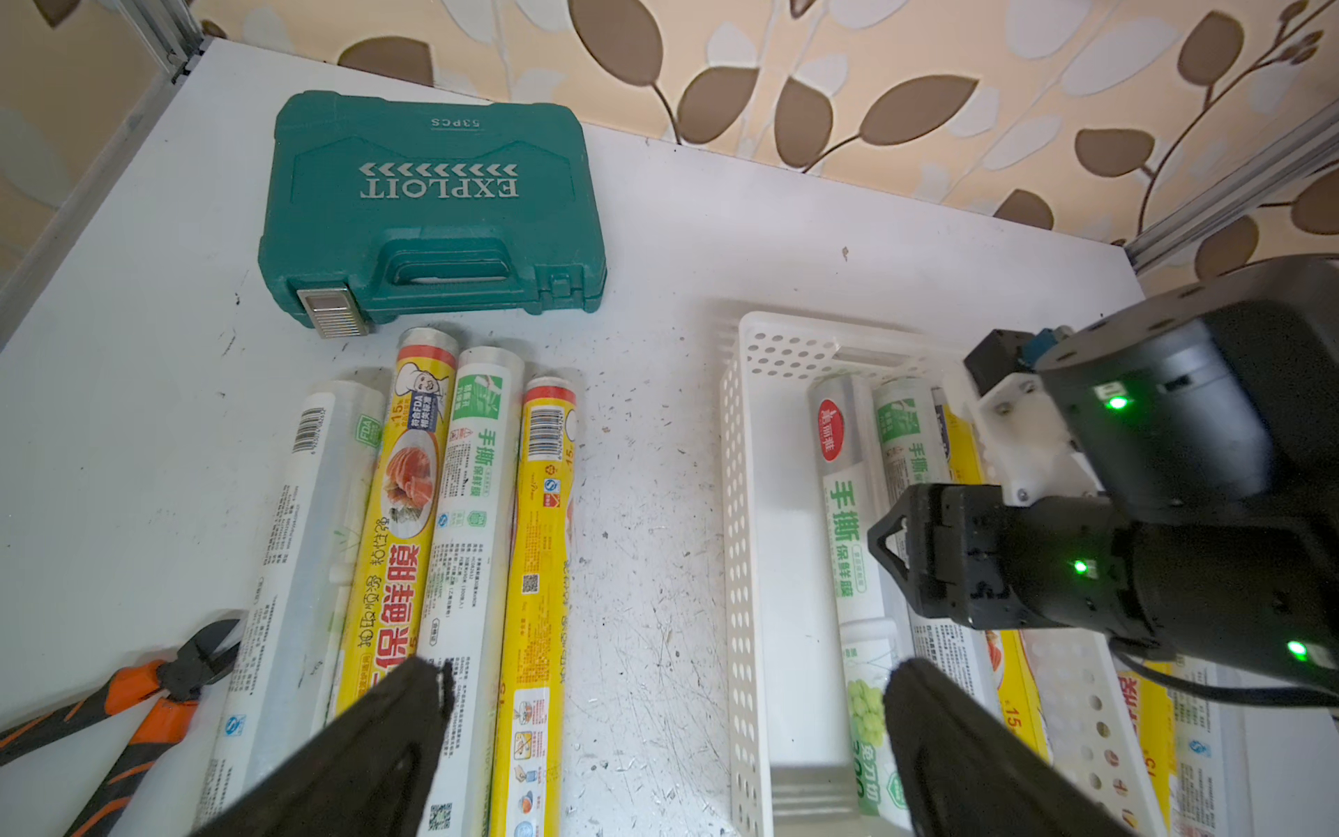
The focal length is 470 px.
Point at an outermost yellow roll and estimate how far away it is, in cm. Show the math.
Pixel: (535, 542)
Edge pixels: (507, 606), (566, 608)
Size in the image = √((566 − 507)² + (608 − 606)²) = 59 px
Real size ≈ 3.6 cm
Distance = focal length × real size ÷ size in the image = 470 × 3.6 ÷ 59 = 28.7 cm
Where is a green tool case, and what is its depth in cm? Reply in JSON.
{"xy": [434, 195], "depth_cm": 37.0}
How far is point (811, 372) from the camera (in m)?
0.411
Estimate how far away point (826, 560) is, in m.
0.383
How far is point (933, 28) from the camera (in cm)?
45.2
